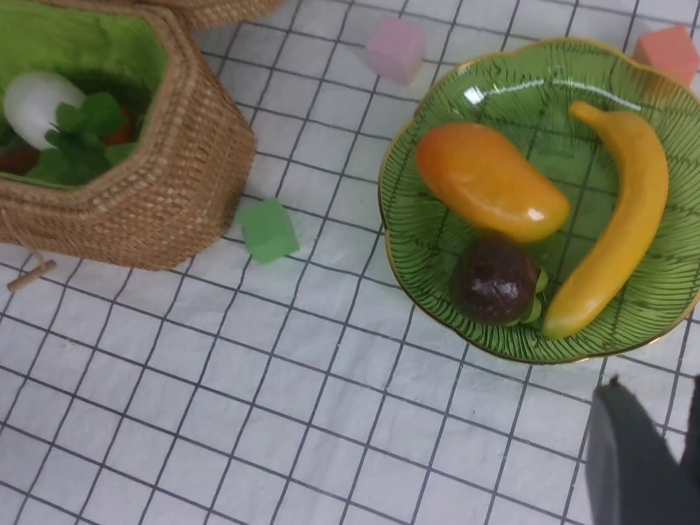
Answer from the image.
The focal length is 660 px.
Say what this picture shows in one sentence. A green leaf-patterned dish of fruit sits on a white cloth with dark grid lines, next to an open wicker basket and a few small colored blocks.
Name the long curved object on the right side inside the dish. A yellow banana
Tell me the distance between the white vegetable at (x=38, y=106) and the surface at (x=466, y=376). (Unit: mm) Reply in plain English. Going straight from the white vegetable at (x=38, y=106) to the surface at (x=466, y=376) covers 397 mm.
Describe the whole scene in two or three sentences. A white cloth with a dark grid pattern covers the surface, with an open, green-lined wicker basket at the upper left holding a white rounded item and some green leaves. On the right, a scalloped green dish with a gold rim holds a banana, a mango-like fruit and a dark round fruit. Small pink, green and reddish blocks lie around them, and part of a dark gripper shows at the lower right.
